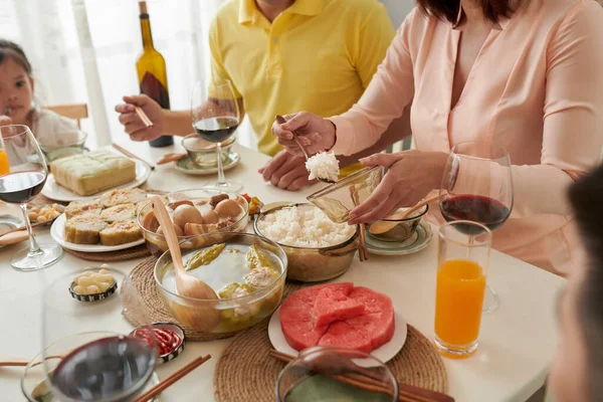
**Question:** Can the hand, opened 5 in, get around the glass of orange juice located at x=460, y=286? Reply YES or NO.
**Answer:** YES

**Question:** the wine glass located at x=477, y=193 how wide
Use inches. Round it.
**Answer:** about 4 in

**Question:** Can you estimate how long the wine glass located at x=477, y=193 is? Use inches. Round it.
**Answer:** about 9 in

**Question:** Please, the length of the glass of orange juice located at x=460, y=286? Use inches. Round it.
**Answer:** about 7 in

